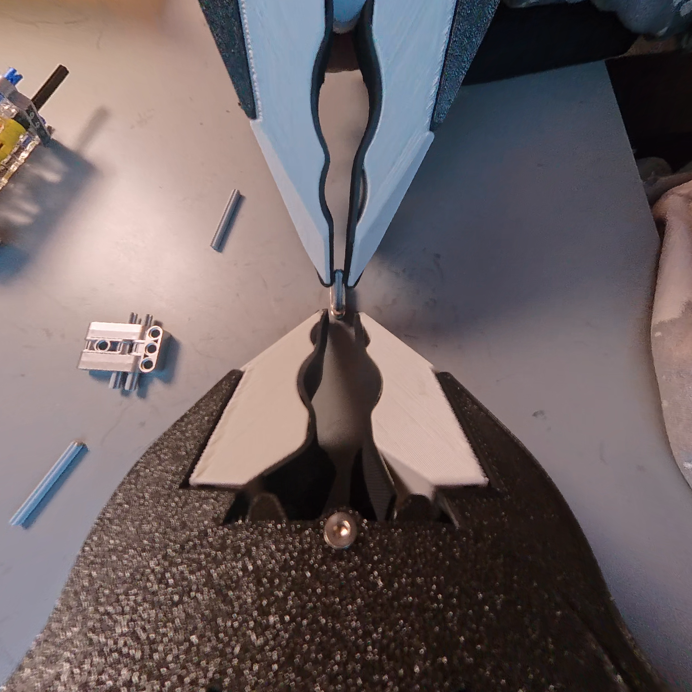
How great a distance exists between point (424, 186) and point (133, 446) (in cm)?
21.5

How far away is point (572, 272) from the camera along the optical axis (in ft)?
0.546

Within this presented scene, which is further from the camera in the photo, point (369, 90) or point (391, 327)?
point (391, 327)

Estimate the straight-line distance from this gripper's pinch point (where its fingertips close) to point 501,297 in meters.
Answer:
0.089

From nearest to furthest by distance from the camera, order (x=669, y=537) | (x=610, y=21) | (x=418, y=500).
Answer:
(x=418, y=500), (x=669, y=537), (x=610, y=21)

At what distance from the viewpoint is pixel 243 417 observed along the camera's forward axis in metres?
0.079

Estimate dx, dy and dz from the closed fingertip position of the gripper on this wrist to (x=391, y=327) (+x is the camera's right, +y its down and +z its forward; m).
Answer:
(0.025, 0.005, 0.005)

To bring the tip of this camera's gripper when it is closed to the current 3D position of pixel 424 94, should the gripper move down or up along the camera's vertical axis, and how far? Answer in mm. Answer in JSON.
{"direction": "up", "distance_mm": 67}

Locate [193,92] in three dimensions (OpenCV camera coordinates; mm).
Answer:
(-102, -170, 194)

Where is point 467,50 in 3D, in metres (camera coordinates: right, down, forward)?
(0.038, -0.091, 0.090)

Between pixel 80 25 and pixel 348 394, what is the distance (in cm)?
32.1

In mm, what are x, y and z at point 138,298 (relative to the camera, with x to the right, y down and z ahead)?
(-114, -26, 159)

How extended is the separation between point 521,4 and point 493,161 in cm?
9.7

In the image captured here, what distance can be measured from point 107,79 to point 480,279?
27.7 cm

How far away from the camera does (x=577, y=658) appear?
0.128 feet

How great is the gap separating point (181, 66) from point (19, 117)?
10.2 centimetres

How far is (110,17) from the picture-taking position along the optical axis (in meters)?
0.208

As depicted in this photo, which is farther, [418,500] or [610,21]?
[610,21]

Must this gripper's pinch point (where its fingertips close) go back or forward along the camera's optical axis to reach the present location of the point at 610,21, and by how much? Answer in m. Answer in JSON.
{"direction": "forward", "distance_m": 0.040}

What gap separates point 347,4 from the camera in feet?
0.334

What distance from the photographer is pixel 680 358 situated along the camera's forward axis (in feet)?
0.457

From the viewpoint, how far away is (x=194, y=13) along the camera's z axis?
212mm

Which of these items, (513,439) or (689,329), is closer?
(513,439)

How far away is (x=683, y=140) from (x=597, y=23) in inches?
5.43

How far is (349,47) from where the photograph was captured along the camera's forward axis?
12.7 centimetres

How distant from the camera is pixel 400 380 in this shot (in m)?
0.093

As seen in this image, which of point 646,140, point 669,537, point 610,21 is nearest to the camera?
point 669,537
